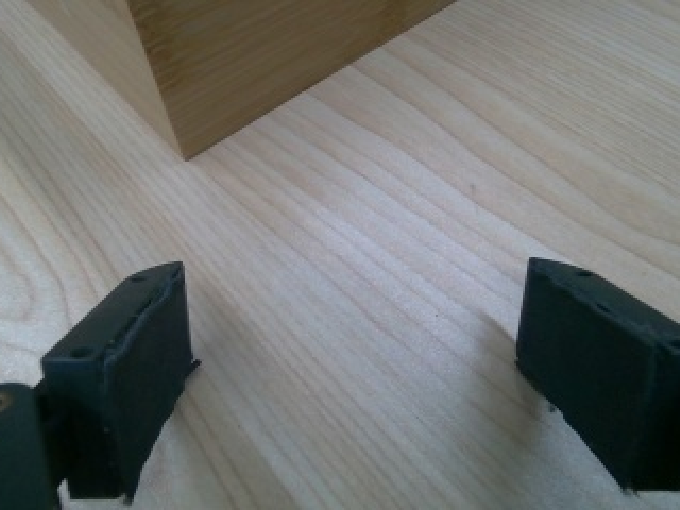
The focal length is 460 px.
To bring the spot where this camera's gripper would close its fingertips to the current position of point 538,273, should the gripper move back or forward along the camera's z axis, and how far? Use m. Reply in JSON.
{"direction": "back", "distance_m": 0.028}

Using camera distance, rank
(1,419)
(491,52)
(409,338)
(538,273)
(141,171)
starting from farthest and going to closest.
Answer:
(491,52) → (141,171) → (409,338) → (538,273) → (1,419)

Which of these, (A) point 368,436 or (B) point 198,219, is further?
(B) point 198,219

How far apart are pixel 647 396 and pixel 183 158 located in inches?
4.52

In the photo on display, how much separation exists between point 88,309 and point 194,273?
0.03m

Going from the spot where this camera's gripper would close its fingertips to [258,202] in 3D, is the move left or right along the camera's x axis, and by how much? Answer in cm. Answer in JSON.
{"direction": "left", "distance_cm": 2.5}

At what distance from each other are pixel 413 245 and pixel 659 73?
0.357 feet

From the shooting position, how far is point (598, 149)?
0.14 m

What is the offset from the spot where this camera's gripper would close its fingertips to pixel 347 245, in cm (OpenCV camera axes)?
(-0.1, -1.1, 0.4)

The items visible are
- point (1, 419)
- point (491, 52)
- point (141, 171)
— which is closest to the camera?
point (1, 419)

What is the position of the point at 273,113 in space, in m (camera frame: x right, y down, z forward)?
(-0.020, -0.043, 0.138)

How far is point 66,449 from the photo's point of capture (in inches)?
2.21

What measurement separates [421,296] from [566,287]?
37 millimetres

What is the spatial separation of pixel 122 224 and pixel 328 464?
0.08m

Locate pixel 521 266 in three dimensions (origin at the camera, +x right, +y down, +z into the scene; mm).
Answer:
(44, 3, 116)

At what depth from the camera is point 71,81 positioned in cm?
14.1

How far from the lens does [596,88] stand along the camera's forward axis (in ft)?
0.49

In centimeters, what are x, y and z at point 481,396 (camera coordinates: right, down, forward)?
(3.0, 3.0, 9.9)

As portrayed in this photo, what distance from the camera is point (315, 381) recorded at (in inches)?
3.89

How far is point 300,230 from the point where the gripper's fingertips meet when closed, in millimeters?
20

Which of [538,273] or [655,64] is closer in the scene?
[538,273]

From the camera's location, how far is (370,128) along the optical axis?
0.448 feet

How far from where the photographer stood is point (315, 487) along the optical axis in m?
0.09

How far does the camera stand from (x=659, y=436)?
0.212 feet

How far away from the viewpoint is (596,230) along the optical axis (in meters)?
0.12

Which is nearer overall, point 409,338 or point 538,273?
point 538,273

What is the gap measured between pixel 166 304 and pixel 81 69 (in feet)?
0.37
